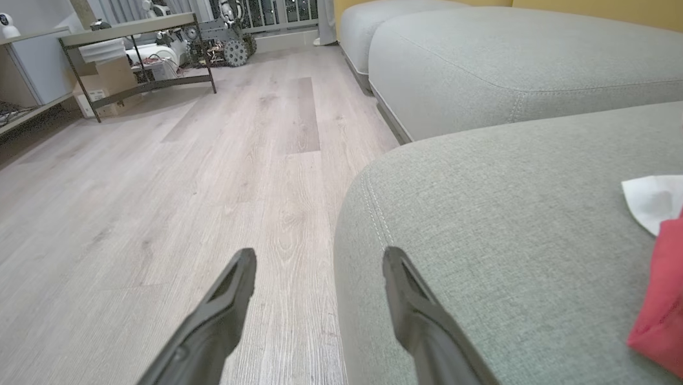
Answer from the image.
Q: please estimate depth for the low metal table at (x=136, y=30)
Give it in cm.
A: 155.0cm
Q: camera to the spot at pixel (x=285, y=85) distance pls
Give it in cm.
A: 203.3cm
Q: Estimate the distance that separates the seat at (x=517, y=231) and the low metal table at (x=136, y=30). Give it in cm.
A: 194.0cm
